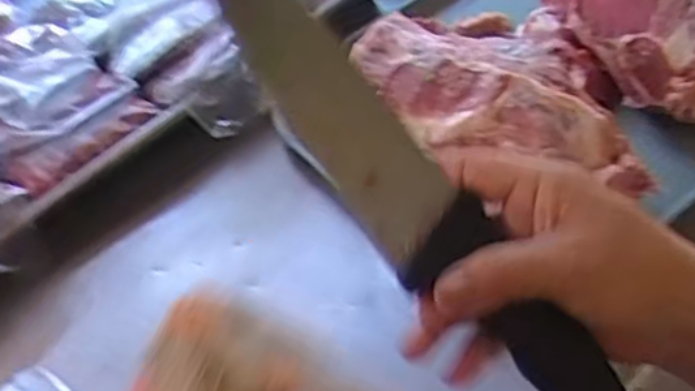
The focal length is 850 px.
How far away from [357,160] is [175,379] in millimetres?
143

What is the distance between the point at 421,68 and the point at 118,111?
0.279 metres

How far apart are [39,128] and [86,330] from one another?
189 mm

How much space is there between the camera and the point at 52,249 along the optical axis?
0.690 m

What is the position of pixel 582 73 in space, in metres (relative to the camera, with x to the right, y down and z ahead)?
(0.204, -0.106, 0.727)

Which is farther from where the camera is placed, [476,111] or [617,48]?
[617,48]

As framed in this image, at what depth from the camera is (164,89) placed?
76.2cm

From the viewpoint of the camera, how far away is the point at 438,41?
0.672 meters

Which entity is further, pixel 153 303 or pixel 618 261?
pixel 153 303

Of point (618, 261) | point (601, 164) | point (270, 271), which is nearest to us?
point (618, 261)

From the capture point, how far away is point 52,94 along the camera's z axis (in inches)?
29.70

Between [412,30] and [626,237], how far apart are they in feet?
1.239

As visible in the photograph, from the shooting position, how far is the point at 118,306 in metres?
0.673

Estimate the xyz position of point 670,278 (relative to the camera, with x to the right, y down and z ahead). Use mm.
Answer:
(132, 34, 342)

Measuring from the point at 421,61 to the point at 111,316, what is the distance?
1.012 ft

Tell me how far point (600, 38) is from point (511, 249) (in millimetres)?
410

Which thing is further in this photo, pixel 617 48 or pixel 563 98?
pixel 617 48

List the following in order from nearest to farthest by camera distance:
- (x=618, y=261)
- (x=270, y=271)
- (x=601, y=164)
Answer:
1. (x=618, y=261)
2. (x=601, y=164)
3. (x=270, y=271)

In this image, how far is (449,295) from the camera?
356mm

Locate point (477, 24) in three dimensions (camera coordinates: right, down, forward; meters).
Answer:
(0.124, -0.163, 0.805)

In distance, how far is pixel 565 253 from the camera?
1.136ft

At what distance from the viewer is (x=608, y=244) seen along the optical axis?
0.347 metres

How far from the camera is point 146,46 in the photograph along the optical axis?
77.3 centimetres
